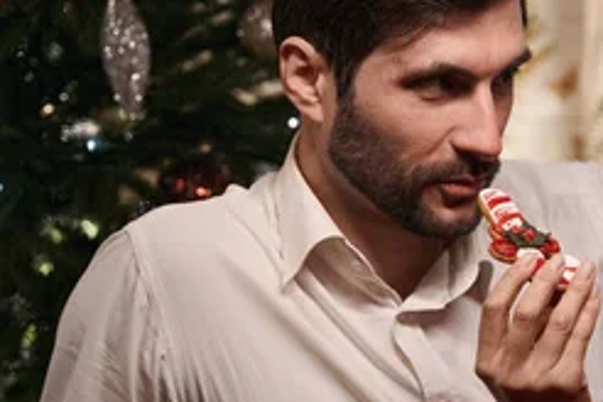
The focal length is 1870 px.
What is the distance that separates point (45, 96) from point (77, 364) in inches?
62.1

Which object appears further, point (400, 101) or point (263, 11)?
point (263, 11)

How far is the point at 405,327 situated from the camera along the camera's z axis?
2077 mm

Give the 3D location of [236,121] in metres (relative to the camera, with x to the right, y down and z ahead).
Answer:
(-0.12, -0.15, 3.49)

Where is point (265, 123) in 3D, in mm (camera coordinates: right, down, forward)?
(-66, -144, 3520)

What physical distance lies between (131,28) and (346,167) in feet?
3.90

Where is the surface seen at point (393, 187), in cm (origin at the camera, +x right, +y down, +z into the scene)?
(10, -2, 208)

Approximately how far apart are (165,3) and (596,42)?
94 cm

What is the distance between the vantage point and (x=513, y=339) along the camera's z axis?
1576 mm

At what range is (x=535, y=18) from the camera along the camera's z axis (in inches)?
155

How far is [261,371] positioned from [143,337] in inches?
5.3

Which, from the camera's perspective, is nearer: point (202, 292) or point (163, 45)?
point (202, 292)

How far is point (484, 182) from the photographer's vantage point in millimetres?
2101

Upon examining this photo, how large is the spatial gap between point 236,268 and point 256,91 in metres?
1.55

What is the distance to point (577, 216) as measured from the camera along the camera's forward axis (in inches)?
89.3

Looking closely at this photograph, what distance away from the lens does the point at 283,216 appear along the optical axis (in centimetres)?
213

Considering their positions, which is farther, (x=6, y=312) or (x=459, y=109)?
(x=6, y=312)

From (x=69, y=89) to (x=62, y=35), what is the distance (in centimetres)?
14

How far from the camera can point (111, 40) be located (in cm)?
325

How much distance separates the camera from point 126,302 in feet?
6.84

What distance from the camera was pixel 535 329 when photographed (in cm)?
157
